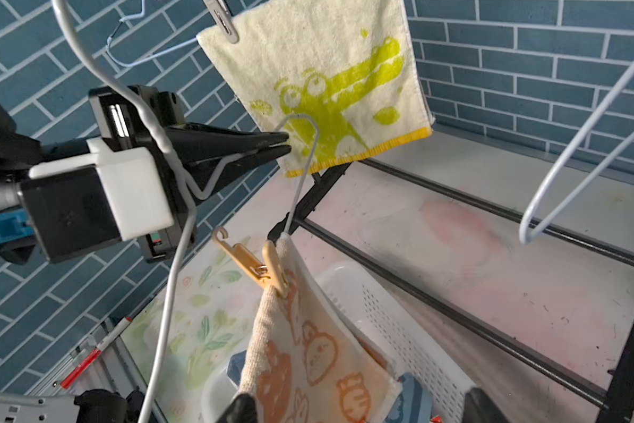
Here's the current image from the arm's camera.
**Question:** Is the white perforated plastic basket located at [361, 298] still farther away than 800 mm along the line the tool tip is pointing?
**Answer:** No.

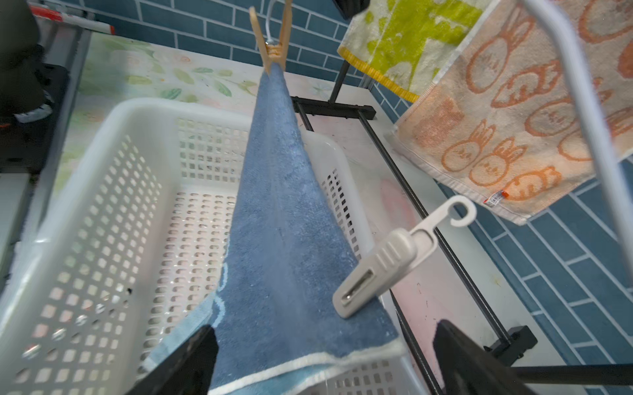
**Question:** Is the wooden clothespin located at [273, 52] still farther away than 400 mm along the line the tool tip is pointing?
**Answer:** No.

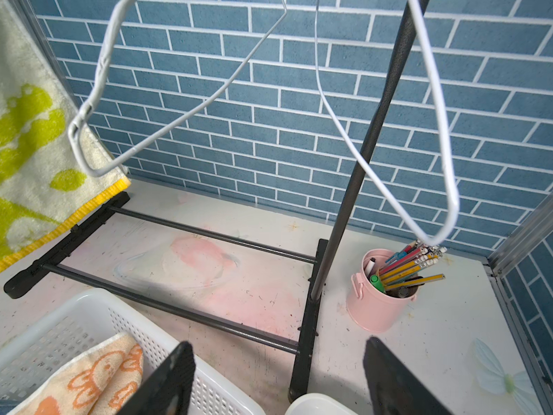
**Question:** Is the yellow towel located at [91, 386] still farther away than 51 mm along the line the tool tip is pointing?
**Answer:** Yes.

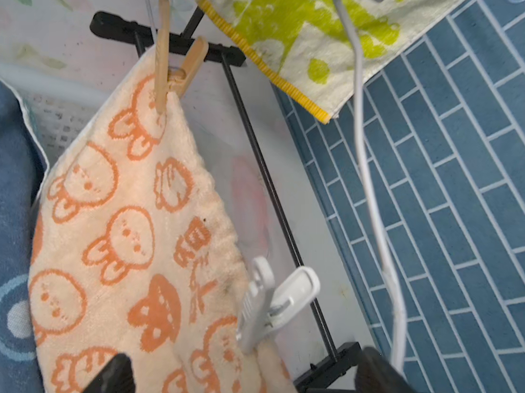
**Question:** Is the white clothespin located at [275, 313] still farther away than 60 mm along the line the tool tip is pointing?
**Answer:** No.

